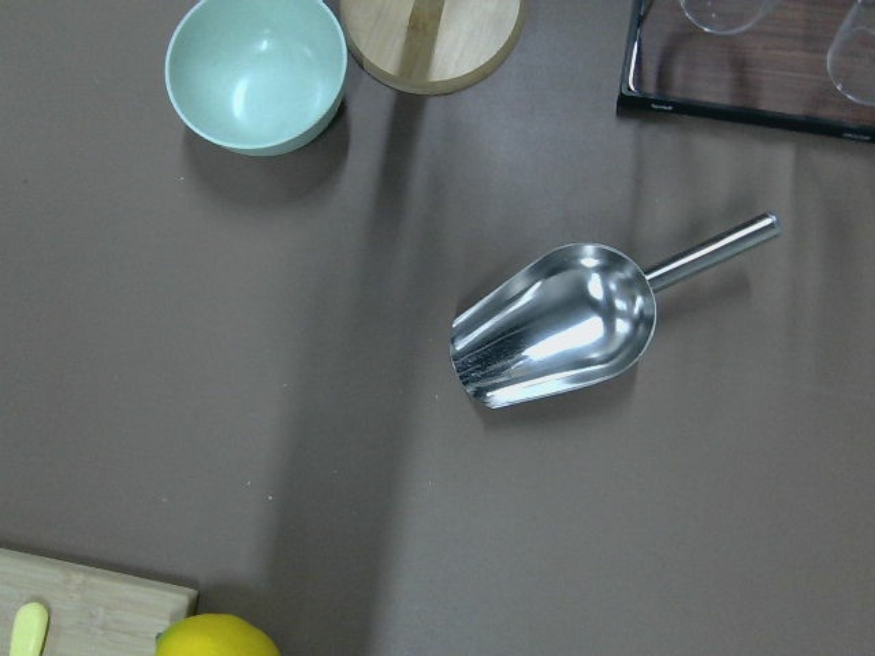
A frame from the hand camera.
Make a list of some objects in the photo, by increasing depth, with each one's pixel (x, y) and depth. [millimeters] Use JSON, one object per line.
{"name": "wooden cutting board", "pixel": [93, 611], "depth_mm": 445}
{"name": "metal scoop", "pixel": [577, 316], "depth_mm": 451}
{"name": "black tray", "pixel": [771, 73], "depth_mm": 487}
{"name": "round wooden board", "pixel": [417, 47], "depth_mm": 504}
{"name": "light green bowl", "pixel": [248, 77], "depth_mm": 507}

